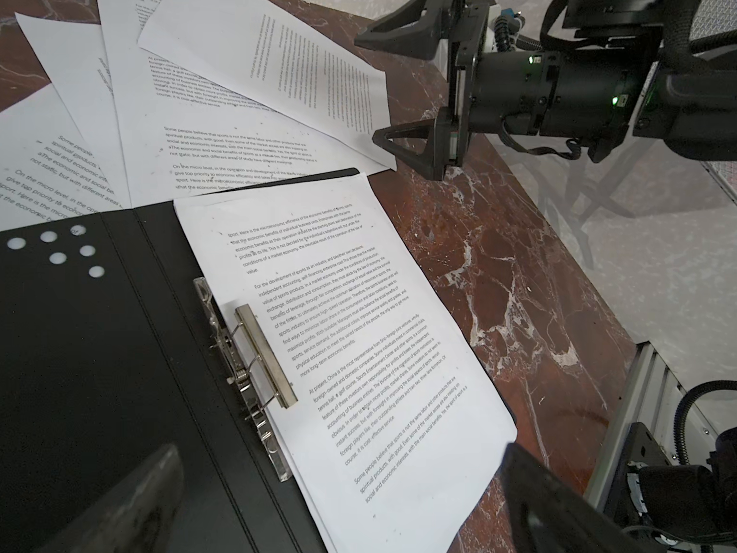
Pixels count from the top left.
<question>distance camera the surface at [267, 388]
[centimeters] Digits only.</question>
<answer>20.6</answer>
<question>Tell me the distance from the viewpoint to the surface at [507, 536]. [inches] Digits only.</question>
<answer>10.7</answer>
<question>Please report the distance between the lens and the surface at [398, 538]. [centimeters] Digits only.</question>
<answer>22.1</answer>
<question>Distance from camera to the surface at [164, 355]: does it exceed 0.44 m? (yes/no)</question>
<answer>no</answer>
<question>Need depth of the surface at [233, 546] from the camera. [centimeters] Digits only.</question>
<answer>16.9</answer>
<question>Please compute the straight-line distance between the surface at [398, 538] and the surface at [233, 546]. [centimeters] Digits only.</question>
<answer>11.1</answer>
